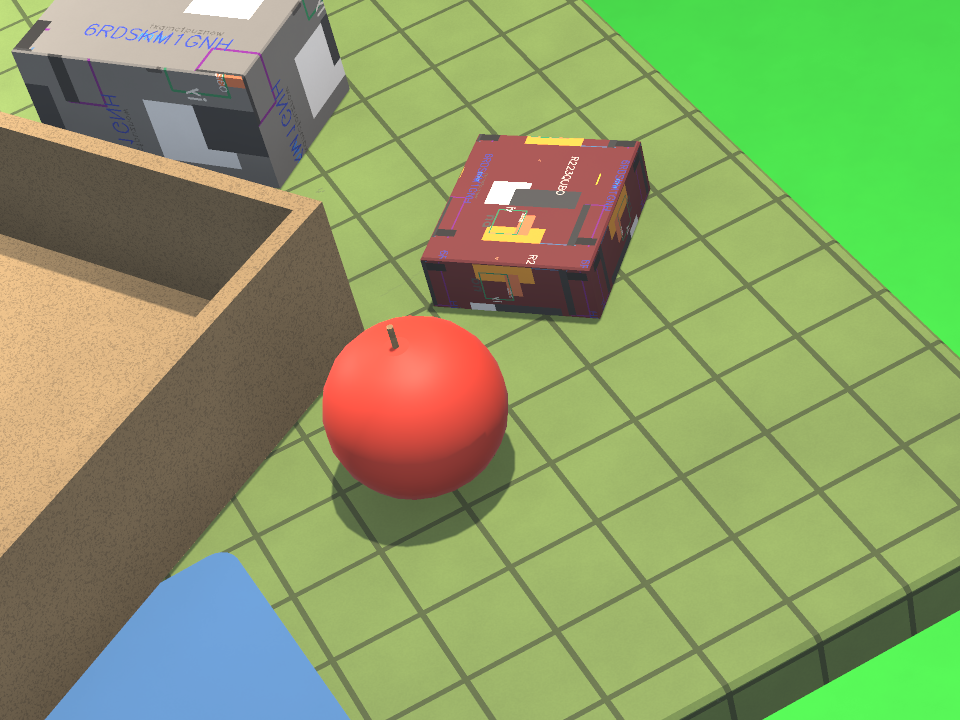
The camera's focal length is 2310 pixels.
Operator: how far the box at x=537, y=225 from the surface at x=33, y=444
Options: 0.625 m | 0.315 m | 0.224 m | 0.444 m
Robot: 0.224 m
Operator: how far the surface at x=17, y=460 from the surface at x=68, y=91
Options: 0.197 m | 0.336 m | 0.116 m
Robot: 0.197 m
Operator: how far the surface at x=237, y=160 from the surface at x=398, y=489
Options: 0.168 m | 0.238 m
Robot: 0.238 m
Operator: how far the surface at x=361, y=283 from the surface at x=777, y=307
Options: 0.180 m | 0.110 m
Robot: 0.180 m
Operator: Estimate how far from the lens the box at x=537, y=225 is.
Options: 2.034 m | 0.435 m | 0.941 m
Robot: 0.941 m
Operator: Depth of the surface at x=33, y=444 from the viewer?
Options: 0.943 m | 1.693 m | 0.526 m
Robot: 0.943 m
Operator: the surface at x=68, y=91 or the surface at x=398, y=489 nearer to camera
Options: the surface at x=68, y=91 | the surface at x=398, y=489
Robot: the surface at x=398, y=489
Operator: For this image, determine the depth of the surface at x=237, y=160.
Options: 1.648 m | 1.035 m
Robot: 1.035 m
